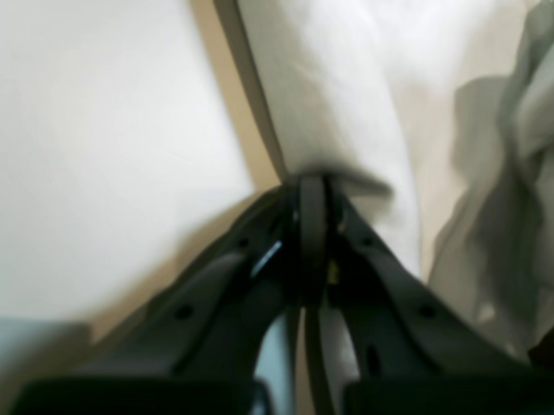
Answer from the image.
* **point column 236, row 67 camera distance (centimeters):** 11
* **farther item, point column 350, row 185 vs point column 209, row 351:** point column 350, row 185
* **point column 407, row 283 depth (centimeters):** 7
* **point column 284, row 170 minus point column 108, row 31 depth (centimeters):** 3
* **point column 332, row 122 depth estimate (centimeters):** 11
